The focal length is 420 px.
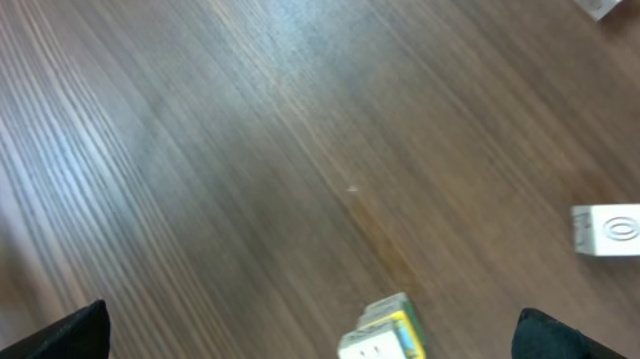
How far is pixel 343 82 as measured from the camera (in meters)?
0.315

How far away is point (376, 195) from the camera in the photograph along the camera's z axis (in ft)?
0.999

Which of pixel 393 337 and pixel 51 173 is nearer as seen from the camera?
pixel 393 337

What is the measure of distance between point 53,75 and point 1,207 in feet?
0.403

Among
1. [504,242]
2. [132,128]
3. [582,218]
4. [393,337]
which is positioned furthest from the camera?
[132,128]

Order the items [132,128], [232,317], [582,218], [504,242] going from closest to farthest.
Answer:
[582,218] → [504,242] → [232,317] → [132,128]

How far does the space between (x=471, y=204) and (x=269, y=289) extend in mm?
157

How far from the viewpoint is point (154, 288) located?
0.326 metres

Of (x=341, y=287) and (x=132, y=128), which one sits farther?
(x=132, y=128)

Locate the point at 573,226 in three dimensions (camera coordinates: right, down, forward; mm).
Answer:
(168, 31, 281)

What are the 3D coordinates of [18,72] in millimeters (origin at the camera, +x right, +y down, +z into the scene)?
(-266, -94, 361)

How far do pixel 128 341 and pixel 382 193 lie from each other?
9.03 inches

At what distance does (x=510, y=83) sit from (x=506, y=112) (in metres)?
0.021

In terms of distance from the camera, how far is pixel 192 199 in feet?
1.070

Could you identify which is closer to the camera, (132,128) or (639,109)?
(639,109)

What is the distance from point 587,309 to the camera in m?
0.278

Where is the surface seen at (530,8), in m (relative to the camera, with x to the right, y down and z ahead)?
(0.150, -0.122, 0.298)

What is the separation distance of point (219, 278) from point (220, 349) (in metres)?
0.053

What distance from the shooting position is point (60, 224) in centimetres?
34.4

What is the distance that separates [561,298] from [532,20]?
0.194m

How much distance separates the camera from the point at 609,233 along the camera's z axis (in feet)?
0.824

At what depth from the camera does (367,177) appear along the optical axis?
1.005 feet

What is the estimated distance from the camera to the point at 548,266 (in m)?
0.283
